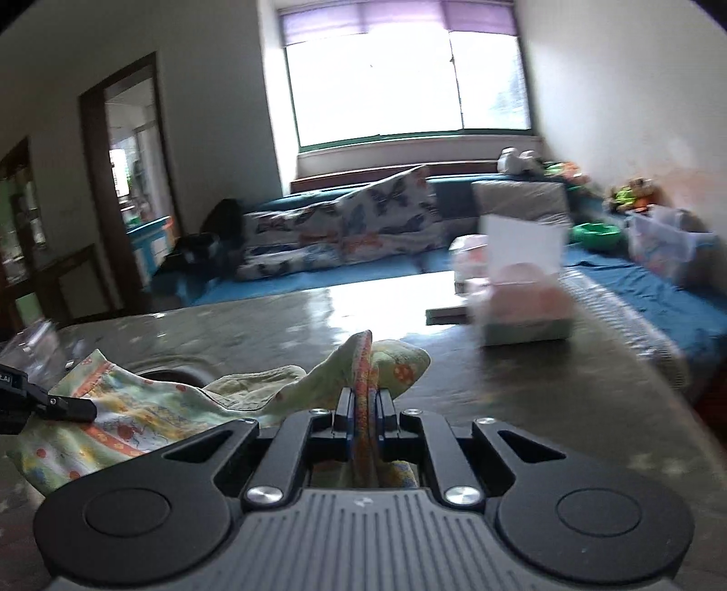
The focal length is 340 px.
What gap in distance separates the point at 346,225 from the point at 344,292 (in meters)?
1.382

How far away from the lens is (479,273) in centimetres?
51.0

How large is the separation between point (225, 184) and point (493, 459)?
234.4 cm

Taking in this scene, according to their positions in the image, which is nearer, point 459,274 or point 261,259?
point 459,274

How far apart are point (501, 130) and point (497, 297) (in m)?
2.846

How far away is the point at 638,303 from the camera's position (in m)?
0.947

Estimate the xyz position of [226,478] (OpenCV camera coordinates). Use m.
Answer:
(-0.030, 0.035, 0.064)

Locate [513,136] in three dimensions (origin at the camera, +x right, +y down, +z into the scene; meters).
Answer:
(1.300, -1.539, 2.404)

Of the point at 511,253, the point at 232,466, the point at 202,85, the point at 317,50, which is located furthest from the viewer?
the point at 317,50

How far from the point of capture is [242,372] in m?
0.398

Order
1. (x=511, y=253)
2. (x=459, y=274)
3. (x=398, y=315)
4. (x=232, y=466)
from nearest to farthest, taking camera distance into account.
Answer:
1. (x=232, y=466)
2. (x=511, y=253)
3. (x=398, y=315)
4. (x=459, y=274)

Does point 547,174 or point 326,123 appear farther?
point 326,123

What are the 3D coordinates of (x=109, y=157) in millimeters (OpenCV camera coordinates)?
(-2143, -1334, 2036)

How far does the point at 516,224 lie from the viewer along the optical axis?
1.205 ft

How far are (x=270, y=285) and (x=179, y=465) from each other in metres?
1.670

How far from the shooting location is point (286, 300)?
0.585 m

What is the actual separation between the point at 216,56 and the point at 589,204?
8.664 feet

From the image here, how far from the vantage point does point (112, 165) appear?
6.849 ft

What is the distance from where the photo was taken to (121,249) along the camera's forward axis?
2310 mm

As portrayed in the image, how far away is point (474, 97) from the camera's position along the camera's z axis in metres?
2.366

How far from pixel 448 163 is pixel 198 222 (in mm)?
1819

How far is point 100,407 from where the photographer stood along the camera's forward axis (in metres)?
0.192

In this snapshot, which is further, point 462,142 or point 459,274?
point 462,142
